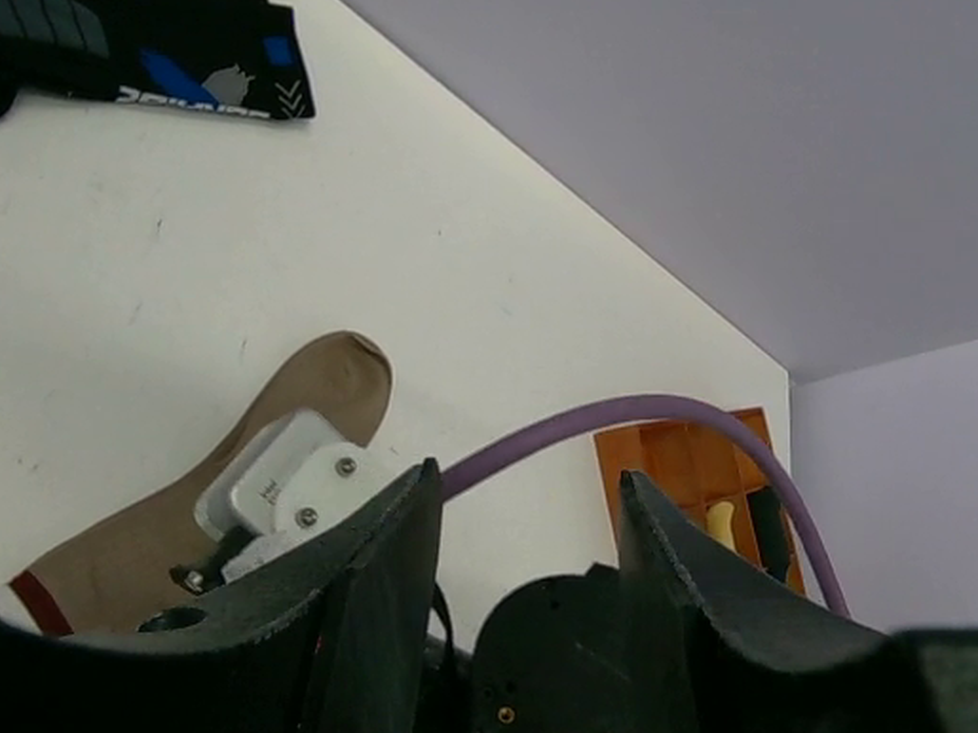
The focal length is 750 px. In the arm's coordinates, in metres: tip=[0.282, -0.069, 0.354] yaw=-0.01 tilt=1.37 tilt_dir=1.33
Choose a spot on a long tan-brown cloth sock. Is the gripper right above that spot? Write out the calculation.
Long tan-brown cloth sock: at (101, 580)
Going straight down, the gripper lands at: (39, 599)
Offset right in the image ≈ 0.025 m
Offset up in the image ≈ 0.012 m
Image right, in the arm's axes = (cos(yaw), sin(yaw)) = (cos(-0.01), sin(-0.01)) = (1.000, -0.010)
Image up, in the arm's axes = (-sin(yaw), cos(yaw)) = (0.010, 1.000)
Move = offset right × image right + offset up × image up = 0.025 × (1.000, -0.010) + 0.012 × (0.010, 1.000) = (0.025, 0.012) m
New position = tip + move = (0.282, -0.069) + (0.025, 0.012) = (0.307, -0.057) m
Distance to move = √(0.025² + 0.012²) = 0.028 m
Lined up (within 0.02 m)? 0.028 ≥ 0.02, so no
